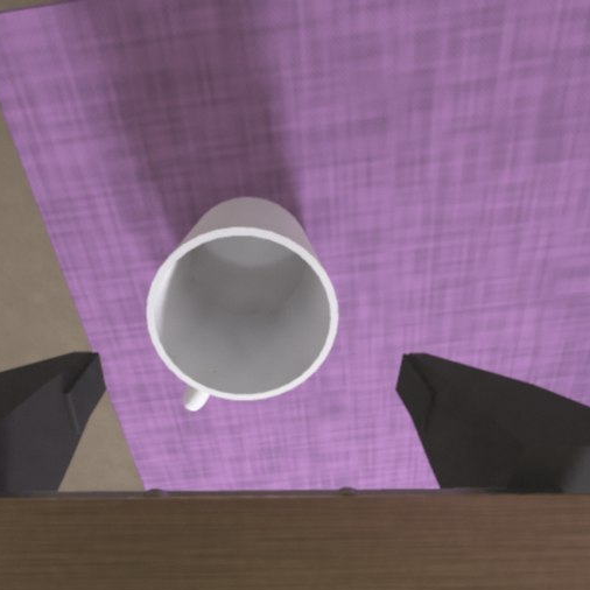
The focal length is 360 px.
To grasp the spot at pixel (327, 36), the jaws have to slide right.
The left-right offset of the mug with respect to the end effector is 0.8 cm left.
The vertical component of the spot at pixel (327, 36)'s offset from the gripper axis, in the wrist image, is 11.9 cm up.
To grasp the spot at pixel (103, 358), the jaws have to slide left.
To be level with the mug, the gripper must still advance 12.6 cm.
